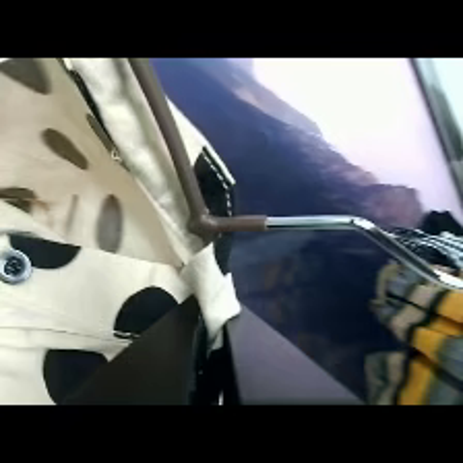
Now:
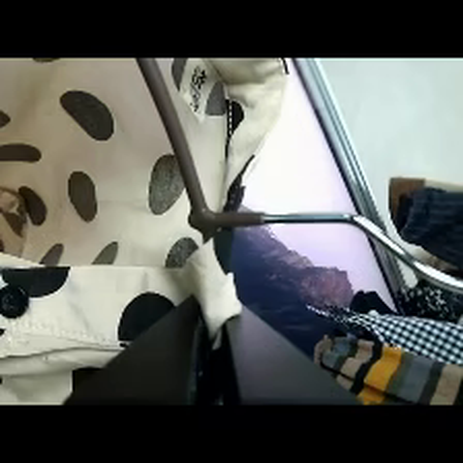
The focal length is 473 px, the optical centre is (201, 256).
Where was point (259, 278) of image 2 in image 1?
[316, 196]
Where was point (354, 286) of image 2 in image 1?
[426, 205]
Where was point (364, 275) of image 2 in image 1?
[439, 193]
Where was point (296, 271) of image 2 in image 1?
[359, 189]
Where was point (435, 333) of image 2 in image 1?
out of view
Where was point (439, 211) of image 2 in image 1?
out of view
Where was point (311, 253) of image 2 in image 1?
[377, 167]
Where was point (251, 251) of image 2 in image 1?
[307, 165]
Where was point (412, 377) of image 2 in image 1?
out of view
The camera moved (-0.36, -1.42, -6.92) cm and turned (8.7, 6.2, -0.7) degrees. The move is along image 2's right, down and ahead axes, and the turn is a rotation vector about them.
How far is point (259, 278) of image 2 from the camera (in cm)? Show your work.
In image 1: (316, 196)
Lens distortion: small
Without the rotation = (316, 196) rotated by (-8.7, -6.2, 0.7) degrees = (263, 270)
Disparity in y = 270 - 278 = -8 px, too small to triangulate
Depth: about 73.3 cm
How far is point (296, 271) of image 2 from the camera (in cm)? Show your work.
In image 1: (359, 189)
Lens distortion: small
Without the rotation = (359, 189) rotated by (-8.7, -6.2, 0.7) degrees = (303, 264)
Disparity in x = 303 - 296 = 7 px, too small to triangulate
Depth: about 79.9 cm
